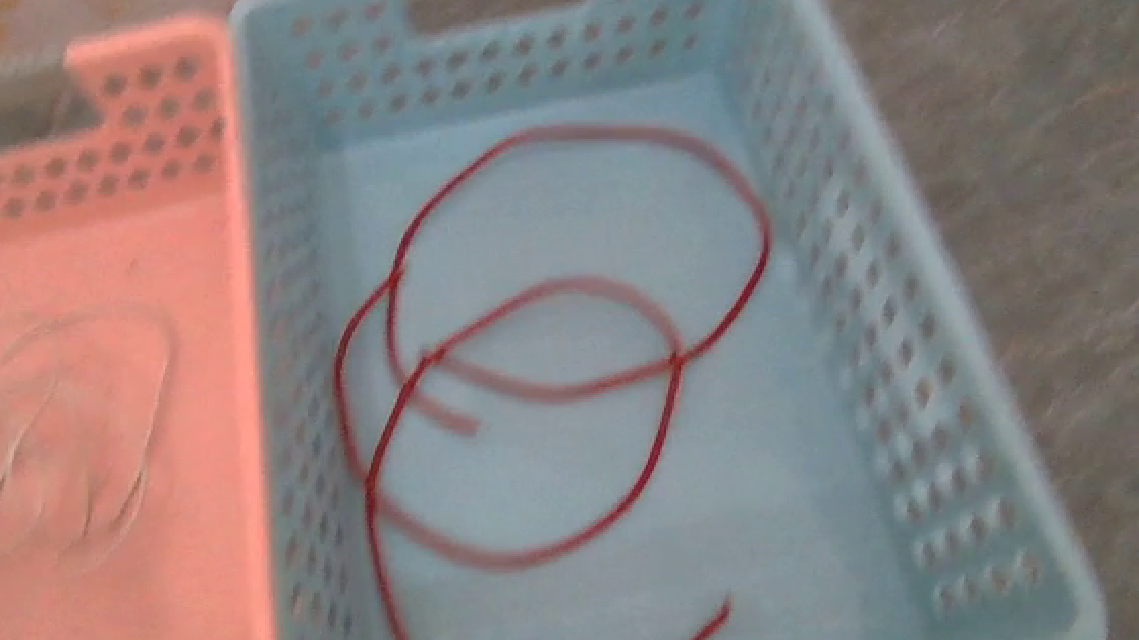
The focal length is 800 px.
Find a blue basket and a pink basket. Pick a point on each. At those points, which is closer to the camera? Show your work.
Blue basket: pixel (850, 486), depth: about 29.0 cm
Pink basket: pixel (68, 186), depth: about 34.9 cm
Depths: 29.0 < 34.9
Closer: blue basket
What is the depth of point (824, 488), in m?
0.291
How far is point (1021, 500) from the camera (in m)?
0.207
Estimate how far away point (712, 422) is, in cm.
30.5
